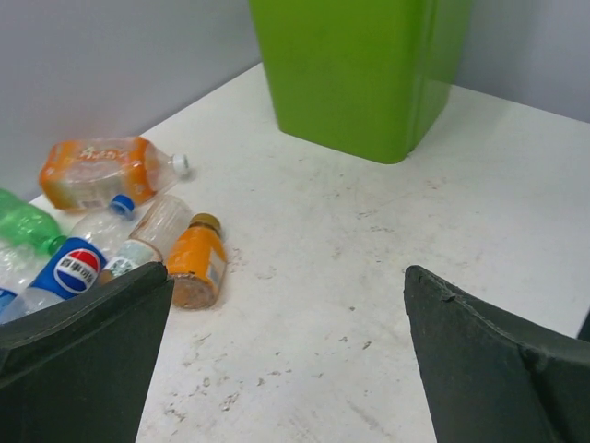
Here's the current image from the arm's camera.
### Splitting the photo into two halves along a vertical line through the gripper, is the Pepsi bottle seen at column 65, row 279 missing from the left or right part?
Right

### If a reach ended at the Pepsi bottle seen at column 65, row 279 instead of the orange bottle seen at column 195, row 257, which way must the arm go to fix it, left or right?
Right

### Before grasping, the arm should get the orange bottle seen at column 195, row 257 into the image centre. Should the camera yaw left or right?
Left

